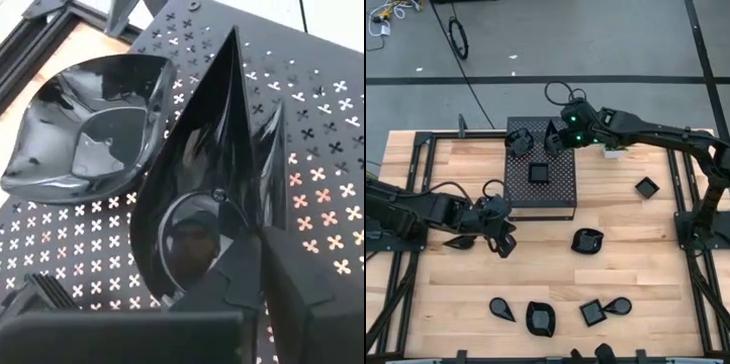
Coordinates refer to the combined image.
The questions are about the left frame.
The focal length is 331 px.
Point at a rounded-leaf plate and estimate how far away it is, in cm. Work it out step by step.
Position in the image: (87, 127)
Edges: (66, 203), (118, 55)
Size in the image = sqrt((118 - 66)**2 + (203 - 55)**2) = 157 px
Actual size ~ 8.7 cm
Distance = focal length * actual size / size in the image = 331 * 8.7 / 157 = 18.3 cm
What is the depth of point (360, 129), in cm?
16.4
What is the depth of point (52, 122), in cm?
18.5
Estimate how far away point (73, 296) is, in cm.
17.5
